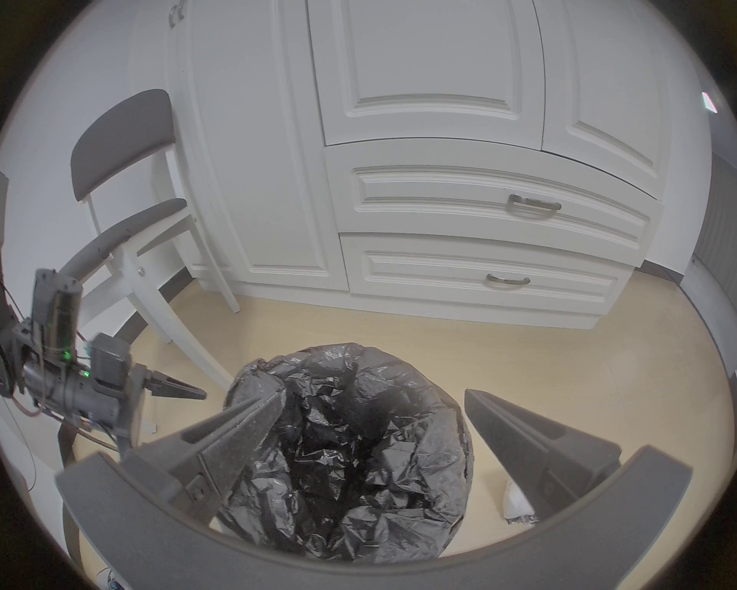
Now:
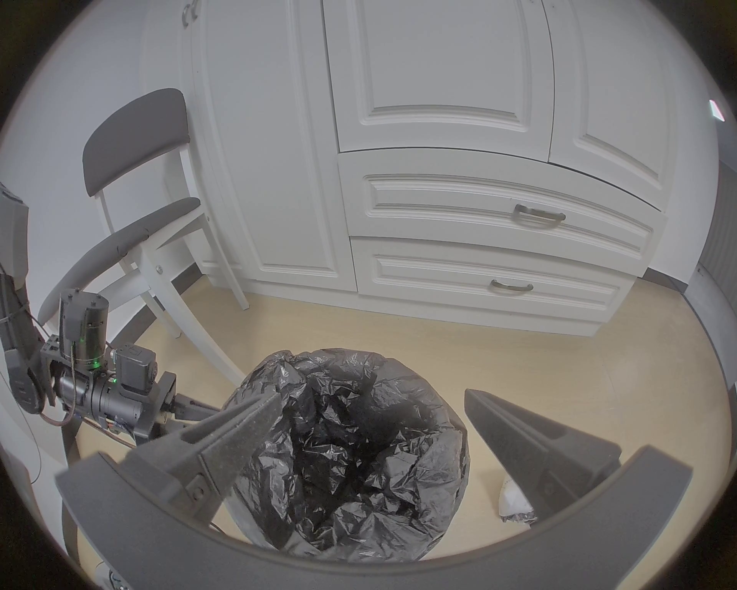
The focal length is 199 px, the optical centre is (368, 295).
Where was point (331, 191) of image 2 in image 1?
[318, 187]
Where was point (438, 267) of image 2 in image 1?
[431, 262]
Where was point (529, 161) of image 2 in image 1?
[522, 149]
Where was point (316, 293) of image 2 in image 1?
[307, 293]
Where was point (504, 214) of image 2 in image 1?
[498, 205]
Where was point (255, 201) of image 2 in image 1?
[242, 200]
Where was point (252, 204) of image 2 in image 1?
[238, 203]
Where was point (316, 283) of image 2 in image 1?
[307, 283]
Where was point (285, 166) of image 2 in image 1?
[271, 163]
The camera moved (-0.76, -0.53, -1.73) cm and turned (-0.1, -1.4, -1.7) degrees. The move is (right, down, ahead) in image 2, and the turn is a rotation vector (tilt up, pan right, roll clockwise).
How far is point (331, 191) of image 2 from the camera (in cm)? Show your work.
In image 1: (318, 187)
Lens distortion: too large to triangulate
Depth by eye: about 40.2 cm
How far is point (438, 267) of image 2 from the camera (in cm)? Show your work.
In image 1: (431, 262)
Lens distortion: small
Corrected for the turn = (431, 262) rotated by (0.1, 1.4, 1.7) degrees = (437, 263)
Parallax in y = 263 - 267 = -4 px, too small to triangulate
Depth by eye: about 45.6 cm
